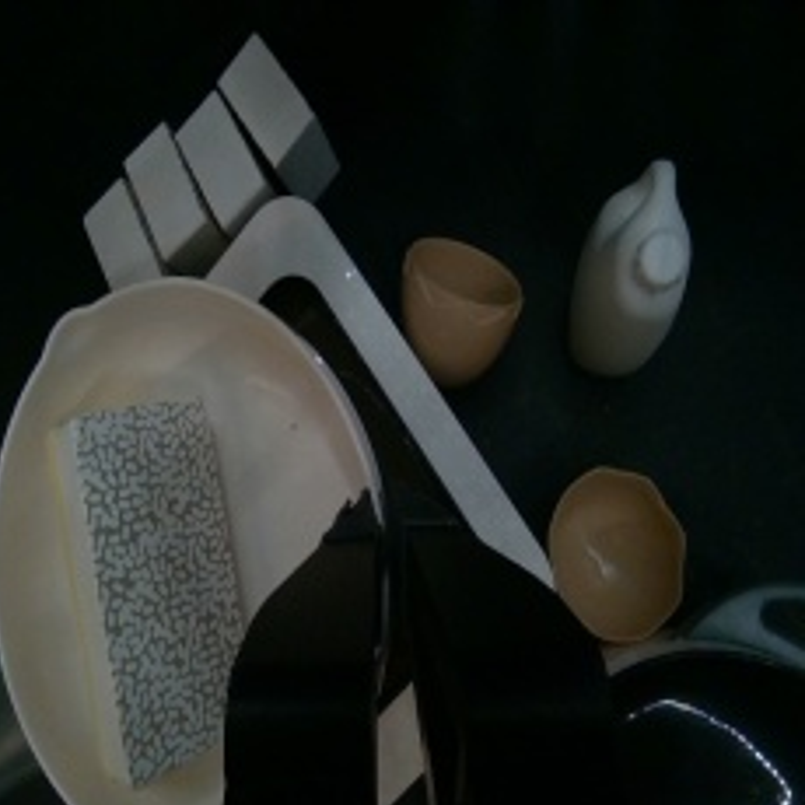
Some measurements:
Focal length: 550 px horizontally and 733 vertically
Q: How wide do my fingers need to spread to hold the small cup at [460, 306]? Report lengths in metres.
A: The small cup at [460, 306]: about 0.041 m.
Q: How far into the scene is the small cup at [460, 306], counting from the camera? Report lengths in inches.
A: That's 8.1 in.
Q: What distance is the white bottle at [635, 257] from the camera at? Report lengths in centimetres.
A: Maybe 16.7 cm.
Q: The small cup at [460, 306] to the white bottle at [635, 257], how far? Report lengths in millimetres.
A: Around 61 mm.
